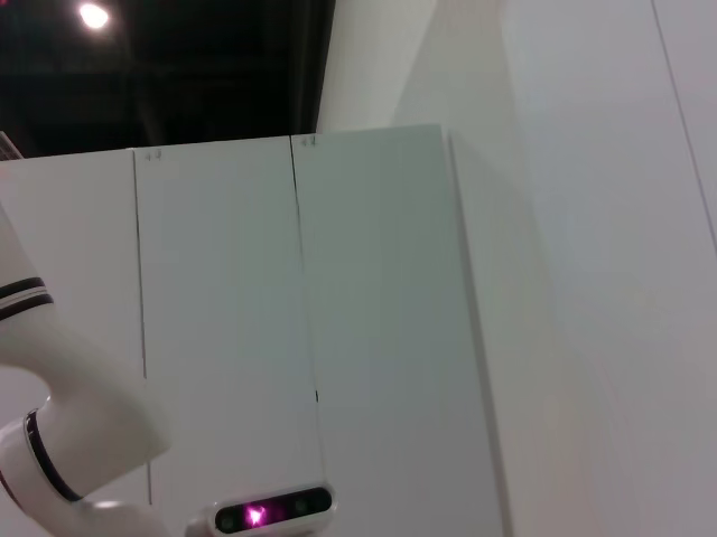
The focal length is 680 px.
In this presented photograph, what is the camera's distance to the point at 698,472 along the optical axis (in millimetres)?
723

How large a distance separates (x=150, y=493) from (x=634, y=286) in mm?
986

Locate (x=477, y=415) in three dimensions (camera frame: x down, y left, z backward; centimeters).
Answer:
(27.9, -21.6, -131.0)

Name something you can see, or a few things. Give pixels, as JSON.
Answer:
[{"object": "glowing pink light", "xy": [255, 516]}]

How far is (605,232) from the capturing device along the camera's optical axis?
0.855m

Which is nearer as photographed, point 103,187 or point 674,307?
point 674,307

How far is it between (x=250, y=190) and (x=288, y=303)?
249mm

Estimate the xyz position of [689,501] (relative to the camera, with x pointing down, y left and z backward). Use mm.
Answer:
(250, -351, -742)

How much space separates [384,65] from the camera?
1956mm

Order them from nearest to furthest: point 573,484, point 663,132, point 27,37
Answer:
point 663,132
point 573,484
point 27,37

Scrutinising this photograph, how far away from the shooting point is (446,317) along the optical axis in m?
1.347

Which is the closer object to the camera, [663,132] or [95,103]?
[663,132]

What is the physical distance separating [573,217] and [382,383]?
0.552m

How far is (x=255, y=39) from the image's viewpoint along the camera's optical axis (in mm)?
4493

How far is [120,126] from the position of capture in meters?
4.998

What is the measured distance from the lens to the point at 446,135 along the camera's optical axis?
1.430 m

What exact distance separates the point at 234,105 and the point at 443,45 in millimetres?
3843

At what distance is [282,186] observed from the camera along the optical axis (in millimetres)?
1398
